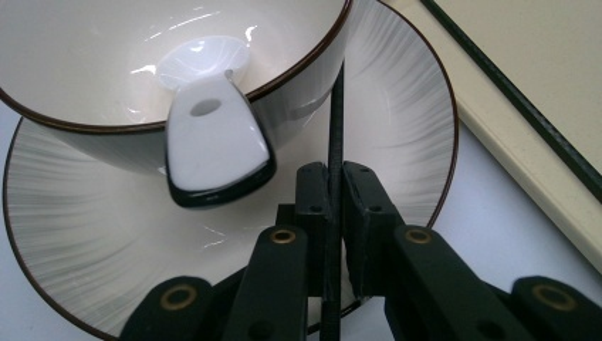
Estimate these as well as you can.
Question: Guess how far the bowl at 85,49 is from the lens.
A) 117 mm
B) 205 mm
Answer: A

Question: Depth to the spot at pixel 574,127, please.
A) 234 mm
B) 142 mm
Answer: B

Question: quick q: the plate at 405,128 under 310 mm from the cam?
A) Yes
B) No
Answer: A

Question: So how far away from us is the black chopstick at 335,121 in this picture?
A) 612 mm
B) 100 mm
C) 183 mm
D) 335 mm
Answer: B

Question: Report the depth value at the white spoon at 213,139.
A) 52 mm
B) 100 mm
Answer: A

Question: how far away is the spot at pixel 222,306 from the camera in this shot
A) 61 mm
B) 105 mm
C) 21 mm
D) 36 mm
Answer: A

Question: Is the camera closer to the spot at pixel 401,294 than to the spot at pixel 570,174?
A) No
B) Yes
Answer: B

